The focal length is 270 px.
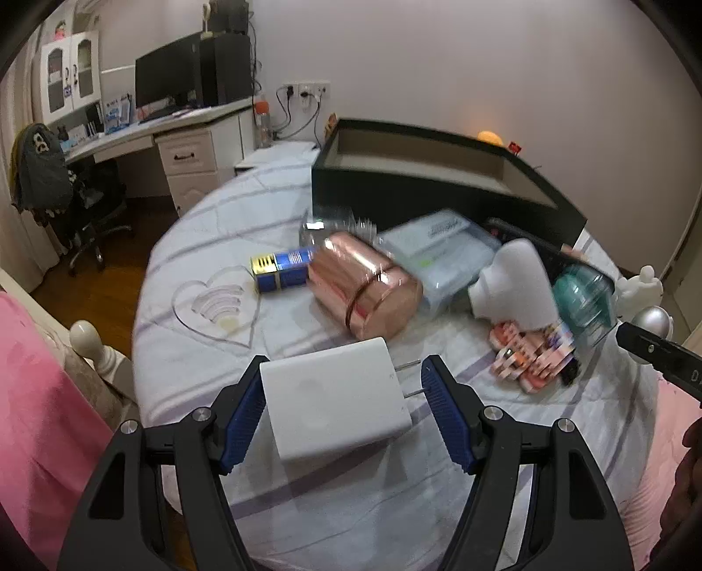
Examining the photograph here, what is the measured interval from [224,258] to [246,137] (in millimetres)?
1241

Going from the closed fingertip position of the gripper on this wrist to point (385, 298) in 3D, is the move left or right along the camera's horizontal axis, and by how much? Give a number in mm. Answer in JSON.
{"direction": "right", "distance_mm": 20}

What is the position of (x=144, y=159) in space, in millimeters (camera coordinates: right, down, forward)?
(-1493, -969, 1423)

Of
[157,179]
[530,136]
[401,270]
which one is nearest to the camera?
[401,270]

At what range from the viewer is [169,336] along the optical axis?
0.14m

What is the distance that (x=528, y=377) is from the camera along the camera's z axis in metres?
0.12

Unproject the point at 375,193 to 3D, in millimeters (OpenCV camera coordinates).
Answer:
(25, -78, 209)

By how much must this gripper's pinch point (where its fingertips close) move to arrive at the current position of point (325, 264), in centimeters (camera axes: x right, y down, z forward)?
(-1.0, -4.9, 1.8)

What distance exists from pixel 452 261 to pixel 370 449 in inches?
4.75

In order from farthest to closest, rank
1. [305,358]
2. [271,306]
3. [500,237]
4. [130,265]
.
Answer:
[130,265], [500,237], [271,306], [305,358]

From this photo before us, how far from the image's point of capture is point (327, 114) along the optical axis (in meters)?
1.21

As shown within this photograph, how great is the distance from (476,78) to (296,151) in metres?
1.02

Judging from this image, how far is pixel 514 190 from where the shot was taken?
33.5 cm

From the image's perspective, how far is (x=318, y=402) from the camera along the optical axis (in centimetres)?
8.9

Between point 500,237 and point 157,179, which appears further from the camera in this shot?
point 157,179

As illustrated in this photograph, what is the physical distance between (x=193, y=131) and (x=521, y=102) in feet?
5.25

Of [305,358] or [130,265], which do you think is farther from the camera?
[130,265]

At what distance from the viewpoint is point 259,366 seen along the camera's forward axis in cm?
10.4

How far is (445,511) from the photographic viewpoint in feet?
0.27

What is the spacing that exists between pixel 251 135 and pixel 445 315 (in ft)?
4.54

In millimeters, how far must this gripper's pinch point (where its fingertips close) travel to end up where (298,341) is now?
29

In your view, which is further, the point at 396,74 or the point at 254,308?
the point at 396,74

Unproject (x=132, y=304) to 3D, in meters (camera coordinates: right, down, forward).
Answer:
(-1.041, 0.072, 1.024)

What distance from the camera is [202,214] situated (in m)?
0.23

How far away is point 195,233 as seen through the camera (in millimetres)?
211

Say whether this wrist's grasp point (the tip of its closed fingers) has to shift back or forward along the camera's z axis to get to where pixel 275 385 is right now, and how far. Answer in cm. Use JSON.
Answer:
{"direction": "back", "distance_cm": 3.9}

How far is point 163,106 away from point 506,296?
1.91 m
